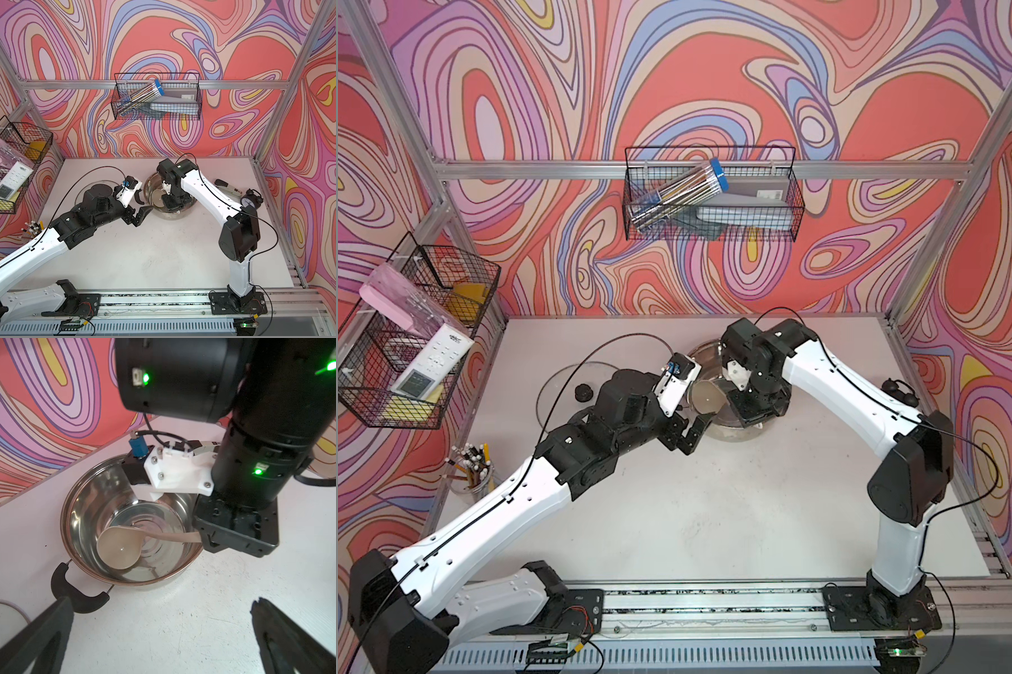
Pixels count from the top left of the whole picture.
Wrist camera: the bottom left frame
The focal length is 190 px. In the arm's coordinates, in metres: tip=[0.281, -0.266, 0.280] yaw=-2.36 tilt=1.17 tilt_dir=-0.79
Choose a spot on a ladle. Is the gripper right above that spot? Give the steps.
Ladle: pixel (119, 548)
Going straight down, the gripper lands at: (163, 651)
Error right in the image ≈ -0.078 m
Error up in the image ≈ 0.140 m
Image right, in the arm's axes = (cos(yaw), sin(yaw)) = (cos(-2.36), sin(-2.36)) = (-0.710, -0.704)
Image up, in the arm's axes = (-sin(yaw), cos(yaw)) = (0.704, -0.710)
Move = error right × image right + error up × image up = -0.078 × (-0.710, -0.704) + 0.140 × (0.704, -0.710) = (0.154, -0.044) m
Target = tip + move = (0.281, -0.266) + (0.154, -0.044) = (0.435, -0.310) m
Length of the move = √(0.154² + (-0.044)²) = 0.160 m
Lined up (within 0.02 m)? 0.160 ≥ 0.02, so no
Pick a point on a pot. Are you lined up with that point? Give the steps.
Pot: pixel (79, 518)
Going straight down, the gripper lands at: (163, 651)
Error right in the image ≈ -0.154 m
Error up in the image ≈ 0.183 m
Image right, in the arm's axes = (cos(yaw), sin(yaw)) = (cos(-2.36), sin(-2.36)) = (-0.710, -0.704)
Image up, in the arm's axes = (-sin(yaw), cos(yaw)) = (0.704, -0.710)
Move = error right × image right + error up × image up = -0.154 × (-0.710, -0.704) + 0.183 × (0.704, -0.710) = (0.238, -0.022) m
Target = tip + move = (0.281, -0.266) + (0.238, -0.022) = (0.519, -0.288) m
Length of the move = √(0.238² + (-0.022)²) = 0.239 m
Lined up (within 0.02 m)? 0.239 ≥ 0.02, so no
